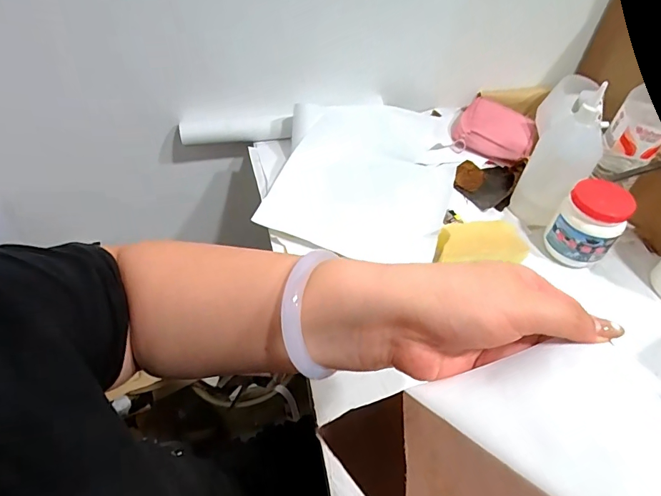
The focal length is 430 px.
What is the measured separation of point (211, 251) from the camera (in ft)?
1.070

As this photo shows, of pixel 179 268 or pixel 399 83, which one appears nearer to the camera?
pixel 179 268

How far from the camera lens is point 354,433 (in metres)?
0.341

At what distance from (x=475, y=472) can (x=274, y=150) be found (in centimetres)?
59.4

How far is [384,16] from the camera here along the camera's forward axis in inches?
23.93

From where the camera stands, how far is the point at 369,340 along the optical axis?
25.7cm

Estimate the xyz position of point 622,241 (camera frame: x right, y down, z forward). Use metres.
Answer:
(0.426, -0.010, 0.631)

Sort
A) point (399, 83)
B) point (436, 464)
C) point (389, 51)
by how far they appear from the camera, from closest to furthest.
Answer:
point (436, 464) < point (389, 51) < point (399, 83)

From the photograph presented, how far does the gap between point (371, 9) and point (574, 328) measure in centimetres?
50.5

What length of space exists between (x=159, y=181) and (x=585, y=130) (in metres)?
0.672

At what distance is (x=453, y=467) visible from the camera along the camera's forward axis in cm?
23.7

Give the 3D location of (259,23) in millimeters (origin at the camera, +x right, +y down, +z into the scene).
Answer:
(-73, -232, 448)

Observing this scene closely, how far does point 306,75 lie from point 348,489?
53.5cm

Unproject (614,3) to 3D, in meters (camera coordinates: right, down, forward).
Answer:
(0.457, -0.394, 0.698)

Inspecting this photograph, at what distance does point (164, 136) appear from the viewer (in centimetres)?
74.2

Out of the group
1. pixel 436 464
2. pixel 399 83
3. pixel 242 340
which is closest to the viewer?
pixel 436 464

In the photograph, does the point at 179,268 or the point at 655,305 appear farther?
the point at 655,305

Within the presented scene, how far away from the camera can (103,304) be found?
300 millimetres

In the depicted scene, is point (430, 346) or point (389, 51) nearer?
point (430, 346)

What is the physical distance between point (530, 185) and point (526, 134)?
16.7 centimetres

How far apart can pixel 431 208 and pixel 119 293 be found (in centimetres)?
44.9

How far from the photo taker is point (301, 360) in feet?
0.902

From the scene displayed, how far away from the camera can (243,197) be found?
32.51 inches
